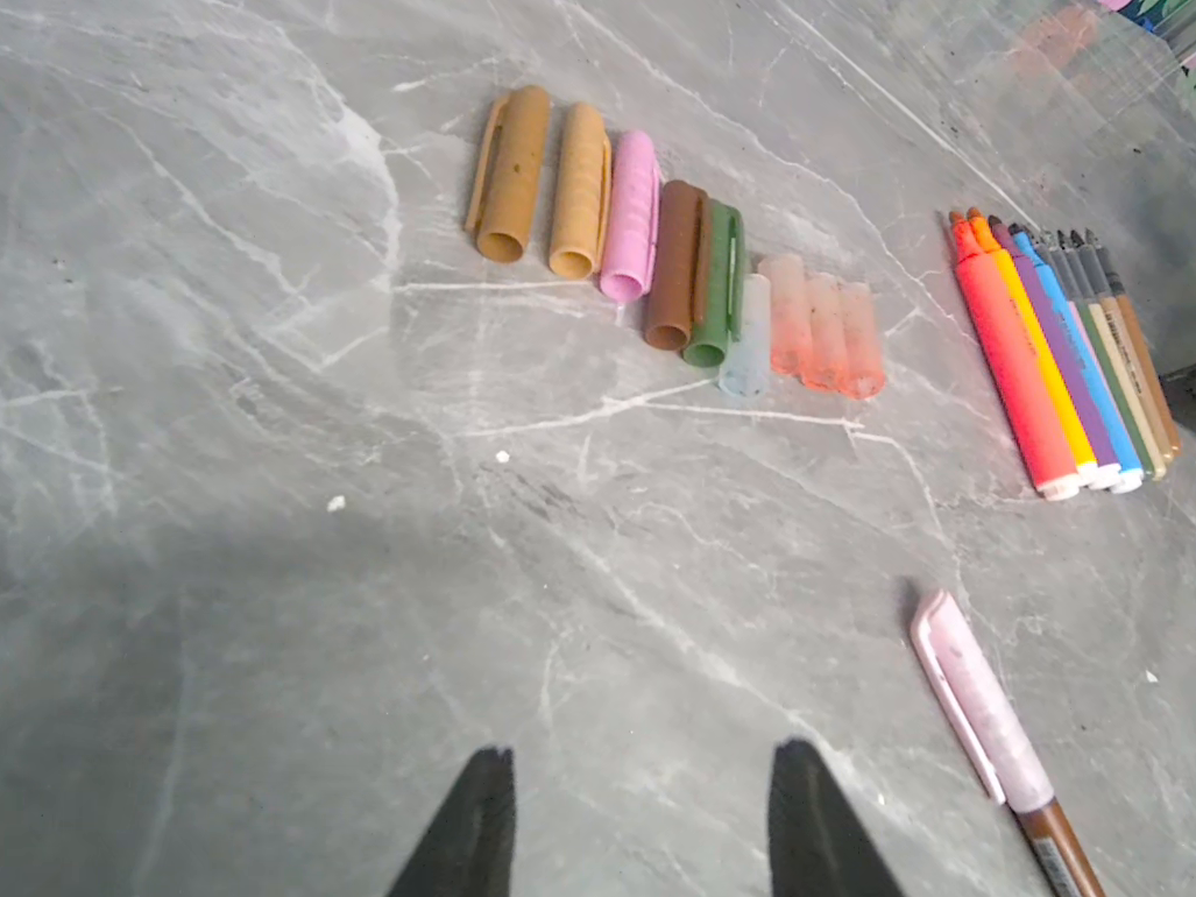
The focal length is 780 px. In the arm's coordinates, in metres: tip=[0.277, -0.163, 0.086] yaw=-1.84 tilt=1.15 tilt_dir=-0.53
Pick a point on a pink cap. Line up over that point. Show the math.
Pink cap: pixel (962, 677)
Going straight down, the gripper lands at: (437, 853)
Error right in the image ~ 0.147 m
Error up in the image ~ 0.044 m
Image right, in the arm's axes = (cos(yaw), sin(yaw)) = (cos(-1.84), sin(-1.84)) = (-0.266, -0.964)
Image up, in the arm's axes = (-sin(yaw), cos(yaw)) = (0.964, -0.266)
Move = error right * image right + error up * image up = 0.147 * (-0.266, -0.964) + 0.044 * (0.964, -0.266) = (0.003, -0.153) m
Target = tip + move = (0.277, -0.163) + (0.003, -0.153) = (0.280, -0.316) m
Length of the move = sqrt(0.003**2 + (-0.153)**2) = 0.153 m
Lined up before moving (within 0.02 m)? 0.153 >= 0.02, so no
